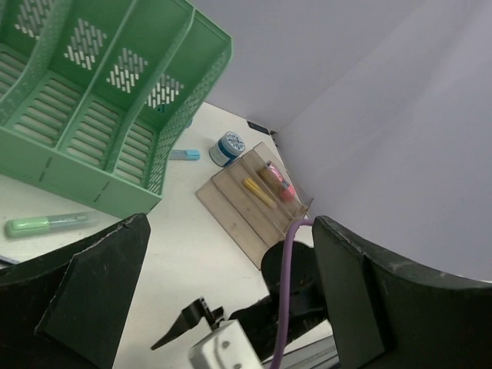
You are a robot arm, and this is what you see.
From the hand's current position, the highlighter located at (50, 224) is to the left.
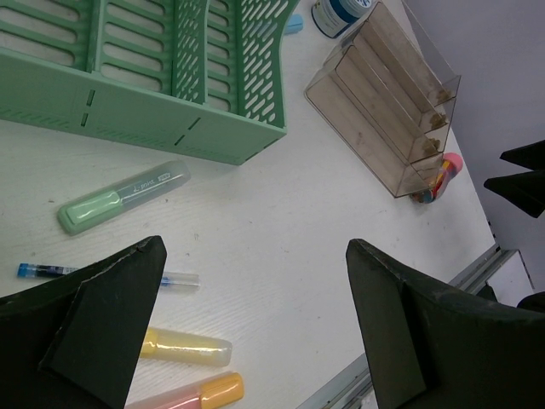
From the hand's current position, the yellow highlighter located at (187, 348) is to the left.
